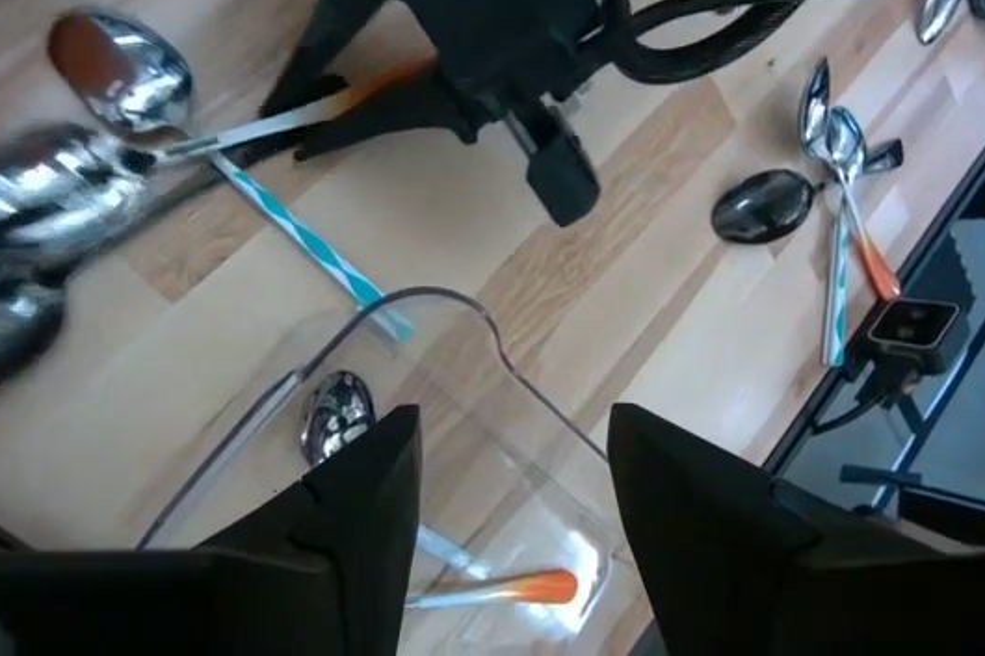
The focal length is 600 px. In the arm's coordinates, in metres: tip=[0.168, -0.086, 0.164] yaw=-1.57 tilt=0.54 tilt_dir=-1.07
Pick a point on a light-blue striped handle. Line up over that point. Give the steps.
Light-blue striped handle: pixel (357, 285)
Going straight down, the gripper lands at: (300, 338)
Offset right in the picture ≈ 0.026 m
Offset up in the picture ≈ 0.023 m
Picture right, in the arm's axes = (cos(yaw), sin(yaw)) = (cos(-1.57), sin(-1.57)) = (0.001, -1.000)
Picture up, in the arm's axes = (-sin(yaw), cos(yaw)) = (1.000, 0.001)
Move = offset right × picture right + offset up × picture up = 0.026 × (0.001, -1.000) + 0.023 × (1.000, 0.001) = (0.023, -0.026) m
Target = tip + move = (0.168, -0.086) + (0.023, -0.026) = (0.191, -0.112) m
Length of the move = √(0.023² + (-0.026)²) = 0.035 m
Lined up before moving (within 0.02 m)? 0.035 ≥ 0.02, so no
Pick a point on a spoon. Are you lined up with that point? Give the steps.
Spoon: pixel (123, 69)
Going straight down, the gripper lands at: (300, 338)
Offset right in the picture ≈ -0.063 m
Offset up in the picture ≈ 0.105 m
Picture right, in the arm's axes = (cos(yaw), sin(yaw)) = (cos(-1.57), sin(-1.57)) = (0.001, -1.000)
Picture up, in the arm's axes = (-sin(yaw), cos(yaw)) = (1.000, 0.001)
Move = offset right × picture right + offset up × picture up = -0.063 × (0.001, -1.000) + 0.105 × (1.000, 0.001) = (0.105, 0.063) m
Target = tip + move = (0.168, -0.086) + (0.105, 0.063) = (0.273, -0.023) m
Length of the move = √(0.105² + 0.063²) = 0.122 m
Lined up (within 0.02 m)? 0.122 ≥ 0.02, so no
